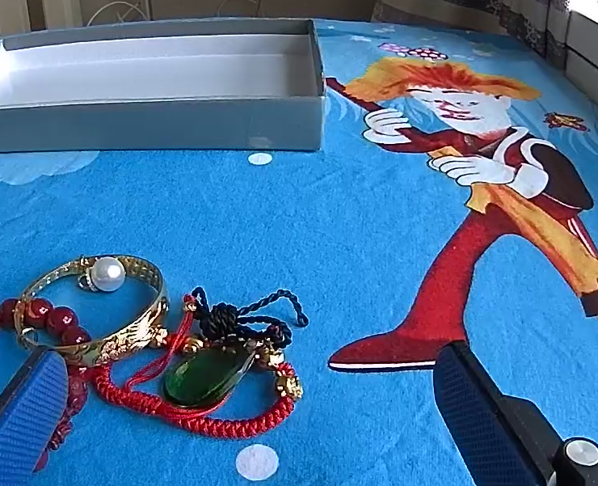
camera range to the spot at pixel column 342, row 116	32.0 centimeters
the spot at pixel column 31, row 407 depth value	8.9 centimeters
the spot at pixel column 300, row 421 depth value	15.3 centimeters
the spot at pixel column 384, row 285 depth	20.2 centimeters
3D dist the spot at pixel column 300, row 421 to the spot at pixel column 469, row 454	6.9 centimeters
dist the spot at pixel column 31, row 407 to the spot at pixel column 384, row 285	14.6 centimeters
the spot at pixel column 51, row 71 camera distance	38.1 centimeters
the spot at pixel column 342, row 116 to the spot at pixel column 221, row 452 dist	23.6 centimeters
